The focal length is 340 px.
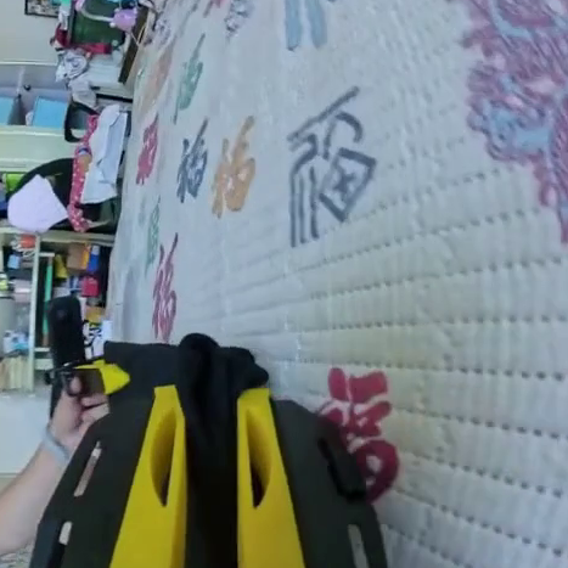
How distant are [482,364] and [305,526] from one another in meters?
0.061

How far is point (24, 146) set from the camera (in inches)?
81.20

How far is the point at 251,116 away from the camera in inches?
8.83

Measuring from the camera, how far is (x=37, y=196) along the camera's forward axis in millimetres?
1605

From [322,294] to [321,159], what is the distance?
61 mm

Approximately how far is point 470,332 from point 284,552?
7.3 centimetres

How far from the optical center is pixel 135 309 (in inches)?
20.17

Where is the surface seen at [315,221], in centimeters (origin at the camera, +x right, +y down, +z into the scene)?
(1.4, -2.7, 15.3)

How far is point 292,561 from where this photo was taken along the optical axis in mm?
52

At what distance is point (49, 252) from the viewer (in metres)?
2.242

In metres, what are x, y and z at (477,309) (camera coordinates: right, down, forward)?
(0.053, 0.004, 0.088)

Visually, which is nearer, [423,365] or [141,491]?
[141,491]

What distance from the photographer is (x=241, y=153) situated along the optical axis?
0.229 meters

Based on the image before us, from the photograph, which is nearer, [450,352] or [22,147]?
[450,352]

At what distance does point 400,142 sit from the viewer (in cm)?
11.9

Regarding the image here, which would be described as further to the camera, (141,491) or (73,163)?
(73,163)

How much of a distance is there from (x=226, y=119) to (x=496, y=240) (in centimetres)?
23.0

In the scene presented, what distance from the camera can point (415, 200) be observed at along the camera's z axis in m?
0.111

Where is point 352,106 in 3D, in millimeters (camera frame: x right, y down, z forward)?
(31, -77, 142)

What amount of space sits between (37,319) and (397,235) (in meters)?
2.698

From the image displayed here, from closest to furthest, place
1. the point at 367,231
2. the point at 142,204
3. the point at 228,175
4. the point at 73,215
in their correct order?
the point at 367,231 < the point at 228,175 < the point at 142,204 < the point at 73,215

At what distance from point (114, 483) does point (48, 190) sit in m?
2.084

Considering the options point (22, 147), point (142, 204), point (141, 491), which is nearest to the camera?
point (141, 491)
